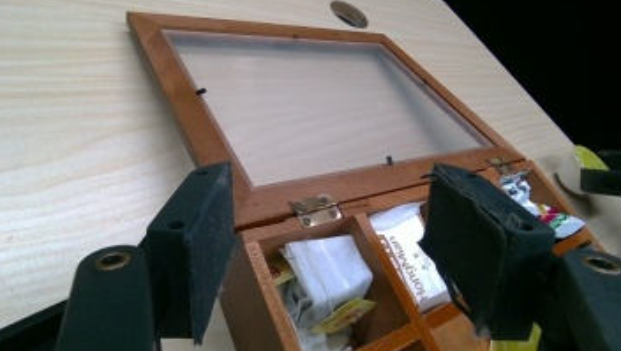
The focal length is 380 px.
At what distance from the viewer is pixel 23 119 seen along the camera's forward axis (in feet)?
0.65

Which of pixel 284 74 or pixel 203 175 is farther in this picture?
pixel 284 74

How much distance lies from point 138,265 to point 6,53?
0.753 ft

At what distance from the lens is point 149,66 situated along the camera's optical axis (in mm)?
231

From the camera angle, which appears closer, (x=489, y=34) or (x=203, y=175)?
(x=203, y=175)

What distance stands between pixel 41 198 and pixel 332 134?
19.6 cm

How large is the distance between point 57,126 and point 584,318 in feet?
0.78

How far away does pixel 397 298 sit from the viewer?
6.97 inches

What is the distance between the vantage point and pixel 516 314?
0.07 m

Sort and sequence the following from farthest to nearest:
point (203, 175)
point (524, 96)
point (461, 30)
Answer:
point (461, 30), point (524, 96), point (203, 175)

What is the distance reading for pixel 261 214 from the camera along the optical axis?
0.569 feet

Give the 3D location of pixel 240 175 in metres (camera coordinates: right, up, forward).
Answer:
(-0.034, 0.000, 0.188)

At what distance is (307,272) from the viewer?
168 millimetres

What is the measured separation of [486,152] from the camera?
0.29 meters

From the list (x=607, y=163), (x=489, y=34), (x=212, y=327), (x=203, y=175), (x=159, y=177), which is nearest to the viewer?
(x=203, y=175)

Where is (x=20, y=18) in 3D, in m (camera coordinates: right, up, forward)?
(-0.184, 0.100, 0.235)

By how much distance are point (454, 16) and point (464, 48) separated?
0.286ft

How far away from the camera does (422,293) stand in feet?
0.68

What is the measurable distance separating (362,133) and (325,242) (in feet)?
0.50

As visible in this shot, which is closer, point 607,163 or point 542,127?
point 607,163

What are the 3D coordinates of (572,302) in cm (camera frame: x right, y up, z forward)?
(4.1, -2.0, 6.0)

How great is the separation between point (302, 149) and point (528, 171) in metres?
0.18

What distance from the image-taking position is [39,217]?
0.576ft
